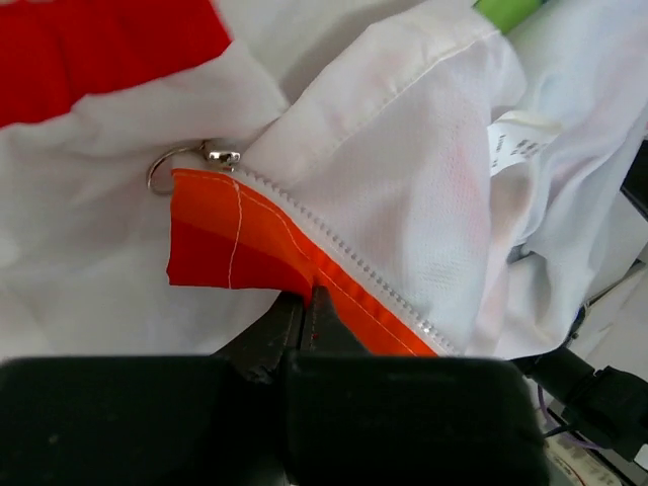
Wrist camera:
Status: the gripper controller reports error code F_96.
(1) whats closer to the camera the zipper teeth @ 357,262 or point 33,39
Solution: point 33,39
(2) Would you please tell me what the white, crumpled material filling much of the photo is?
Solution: It is white fabric, which looks like part of a garment.
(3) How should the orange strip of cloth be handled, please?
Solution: Please grip it gently but firmly by its flat part, keeping it smooth and avoiding hard tugs on the stitching.
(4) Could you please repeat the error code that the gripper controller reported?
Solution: Error code F_96.
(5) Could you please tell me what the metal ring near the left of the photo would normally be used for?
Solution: It is normally used as a pull for opening and closing a fastener.
